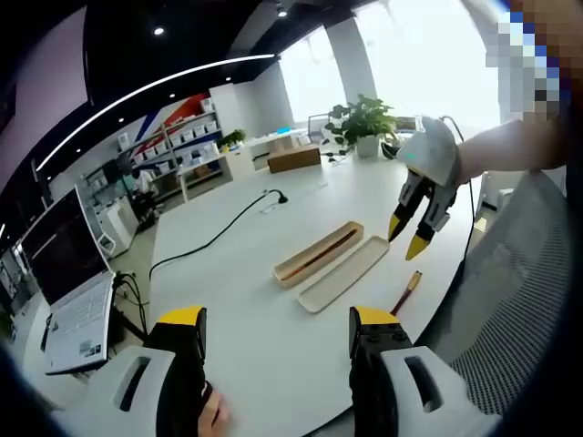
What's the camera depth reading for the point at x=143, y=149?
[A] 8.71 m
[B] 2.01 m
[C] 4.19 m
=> C
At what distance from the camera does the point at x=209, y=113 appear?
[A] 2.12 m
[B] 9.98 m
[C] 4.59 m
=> C
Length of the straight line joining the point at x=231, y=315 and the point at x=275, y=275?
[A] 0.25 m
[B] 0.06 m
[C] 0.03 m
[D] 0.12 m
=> D
